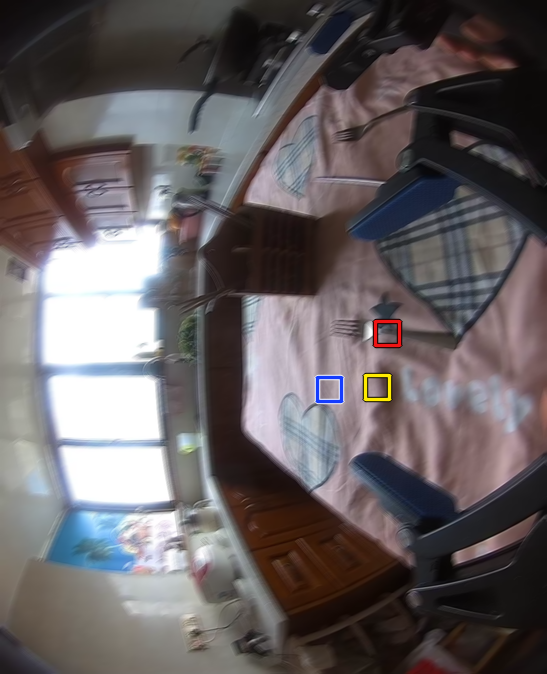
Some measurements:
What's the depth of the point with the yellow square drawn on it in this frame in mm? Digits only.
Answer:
285
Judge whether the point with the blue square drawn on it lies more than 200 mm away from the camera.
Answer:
yes
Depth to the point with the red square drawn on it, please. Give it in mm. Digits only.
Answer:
274
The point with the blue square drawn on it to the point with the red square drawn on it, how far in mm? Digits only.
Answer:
141
